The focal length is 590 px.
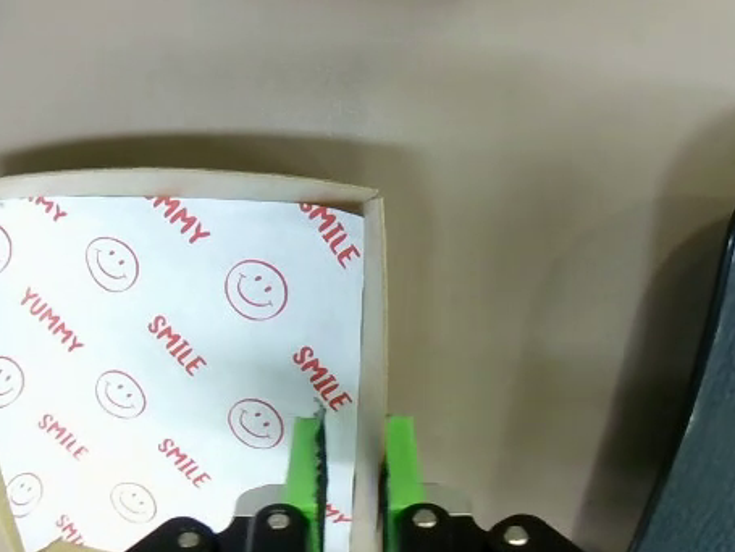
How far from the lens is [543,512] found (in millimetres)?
167

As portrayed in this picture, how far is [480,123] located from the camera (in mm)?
133

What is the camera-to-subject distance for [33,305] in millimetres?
156

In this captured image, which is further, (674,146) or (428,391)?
(428,391)

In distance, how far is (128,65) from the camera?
0.138 metres

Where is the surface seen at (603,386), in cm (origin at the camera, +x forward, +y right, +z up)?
(15.2, 6.6, -3.0)

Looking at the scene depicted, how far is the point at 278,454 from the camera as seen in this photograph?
16.6cm

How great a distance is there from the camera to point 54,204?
0.482 ft

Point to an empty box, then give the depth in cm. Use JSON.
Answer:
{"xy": [147, 363], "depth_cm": 16.1}

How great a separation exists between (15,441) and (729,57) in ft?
0.780

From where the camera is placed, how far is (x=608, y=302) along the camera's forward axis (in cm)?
14.3

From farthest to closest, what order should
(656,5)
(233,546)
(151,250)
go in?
1. (151,250)
2. (656,5)
3. (233,546)

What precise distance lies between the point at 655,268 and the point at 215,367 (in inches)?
4.79

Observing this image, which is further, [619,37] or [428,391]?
[428,391]

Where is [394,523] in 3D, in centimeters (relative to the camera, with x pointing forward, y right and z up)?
(10.2, 0.5, -4.6)

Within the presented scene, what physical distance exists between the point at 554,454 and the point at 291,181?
10.7cm

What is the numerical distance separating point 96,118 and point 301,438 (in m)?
0.100

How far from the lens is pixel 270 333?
155 mm
